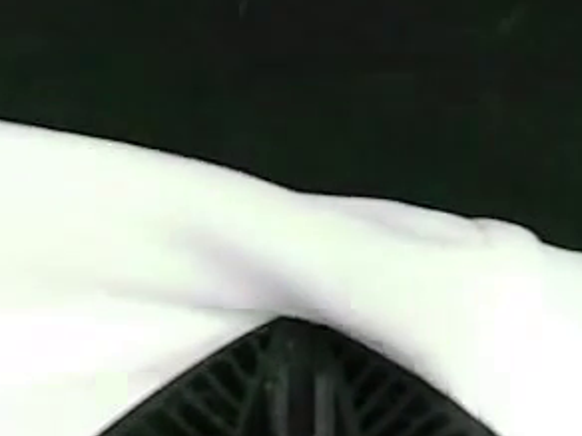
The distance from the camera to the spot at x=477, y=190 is 14 centimeters.
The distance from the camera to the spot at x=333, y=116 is 14 centimeters.
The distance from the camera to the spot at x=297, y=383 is 12 centimeters.
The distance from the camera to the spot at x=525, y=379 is 13 centimeters.
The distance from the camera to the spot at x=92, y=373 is 14 centimeters.
